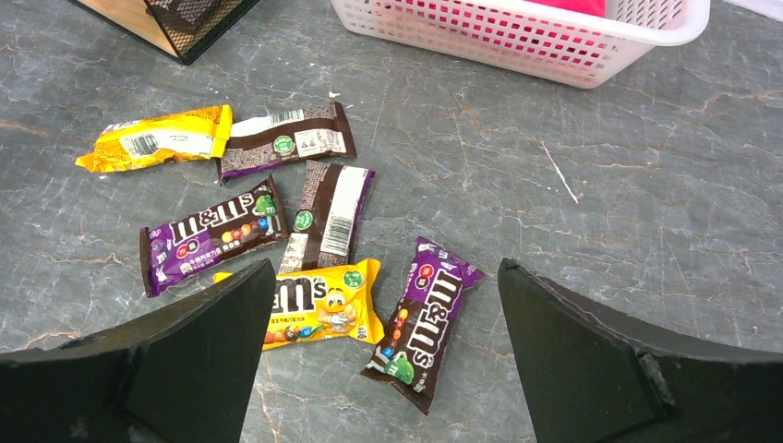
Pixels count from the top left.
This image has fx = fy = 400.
To grasp the yellow candy bag located at (180, 137), the gripper must open about 4.0 cm.
The distance between the lens and the yellow candy bag located at (180, 137) is 34.0 cm.
Tip to tip, the yellow candy bag located at (180, 137) measures about 11.7 cm.
